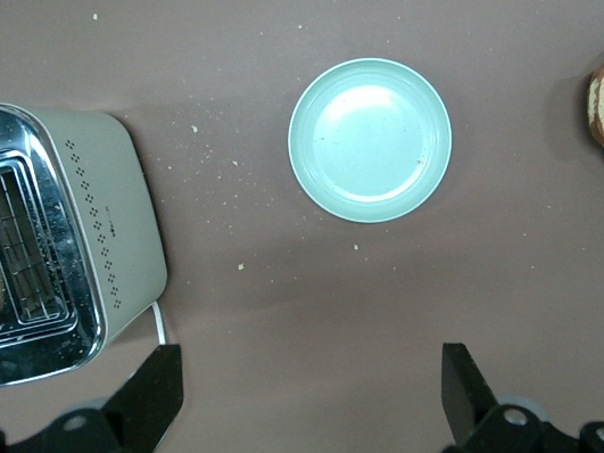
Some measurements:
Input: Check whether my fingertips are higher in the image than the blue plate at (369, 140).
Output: No.
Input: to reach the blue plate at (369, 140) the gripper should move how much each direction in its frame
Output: 0.044 metres right, then 0.084 metres up, then 0.401 metres forward.
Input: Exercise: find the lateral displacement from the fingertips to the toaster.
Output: 0.230 metres left.
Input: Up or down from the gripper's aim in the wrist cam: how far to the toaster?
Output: 0.008 metres up.
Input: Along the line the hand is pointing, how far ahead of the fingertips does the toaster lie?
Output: 0.219 metres.
